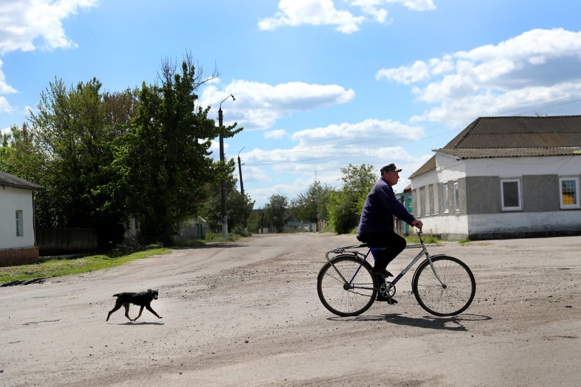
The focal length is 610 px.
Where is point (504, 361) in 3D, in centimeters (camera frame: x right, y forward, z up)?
(195, 554, -153)

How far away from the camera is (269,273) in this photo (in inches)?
571

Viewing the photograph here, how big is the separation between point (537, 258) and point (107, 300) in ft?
37.9

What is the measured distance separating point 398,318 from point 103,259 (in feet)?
68.4

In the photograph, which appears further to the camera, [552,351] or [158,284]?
[158,284]

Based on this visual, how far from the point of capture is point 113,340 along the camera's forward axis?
6887 millimetres

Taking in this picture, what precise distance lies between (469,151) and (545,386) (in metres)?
27.9

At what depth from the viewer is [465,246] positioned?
2478 cm

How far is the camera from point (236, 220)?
6838 centimetres

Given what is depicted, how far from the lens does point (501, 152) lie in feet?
102

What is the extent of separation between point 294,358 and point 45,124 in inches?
1399

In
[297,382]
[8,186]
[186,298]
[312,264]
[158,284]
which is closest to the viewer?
[297,382]

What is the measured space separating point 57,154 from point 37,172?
5.52 feet

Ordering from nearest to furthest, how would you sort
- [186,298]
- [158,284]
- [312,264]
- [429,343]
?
[429,343], [186,298], [158,284], [312,264]

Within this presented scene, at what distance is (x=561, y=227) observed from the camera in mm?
28891

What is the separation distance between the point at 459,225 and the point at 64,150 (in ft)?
76.6

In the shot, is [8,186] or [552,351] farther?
[8,186]

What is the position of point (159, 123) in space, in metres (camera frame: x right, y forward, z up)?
(-7.53, 34.97, 4.05)

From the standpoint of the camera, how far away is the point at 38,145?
37844 millimetres

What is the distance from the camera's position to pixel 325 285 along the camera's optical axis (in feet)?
26.4

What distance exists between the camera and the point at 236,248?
93.6 ft

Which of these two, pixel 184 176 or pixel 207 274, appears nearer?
pixel 207 274

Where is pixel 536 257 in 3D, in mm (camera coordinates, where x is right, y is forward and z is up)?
(6871, 17016, -1786)
